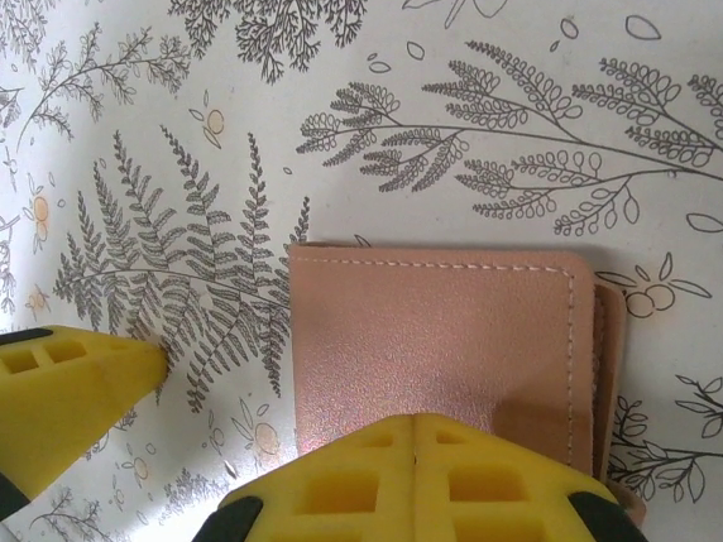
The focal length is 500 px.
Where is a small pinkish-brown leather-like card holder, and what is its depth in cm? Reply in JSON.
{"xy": [501, 343], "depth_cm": 9.7}
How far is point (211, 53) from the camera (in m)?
0.149
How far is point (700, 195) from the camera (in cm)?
8.7
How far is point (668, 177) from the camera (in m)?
0.089
